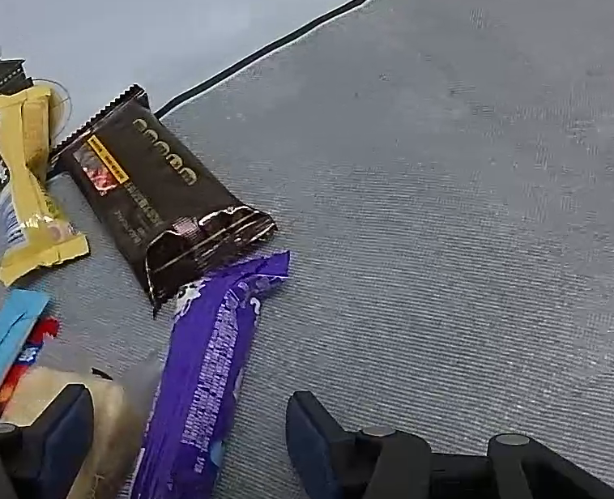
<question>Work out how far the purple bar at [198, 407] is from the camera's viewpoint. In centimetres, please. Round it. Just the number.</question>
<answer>15</answer>
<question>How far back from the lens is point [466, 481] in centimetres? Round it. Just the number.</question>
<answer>9</answer>
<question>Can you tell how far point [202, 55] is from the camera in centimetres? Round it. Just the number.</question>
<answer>28</answer>
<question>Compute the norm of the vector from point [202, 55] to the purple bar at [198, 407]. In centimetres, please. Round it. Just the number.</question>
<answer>19</answer>
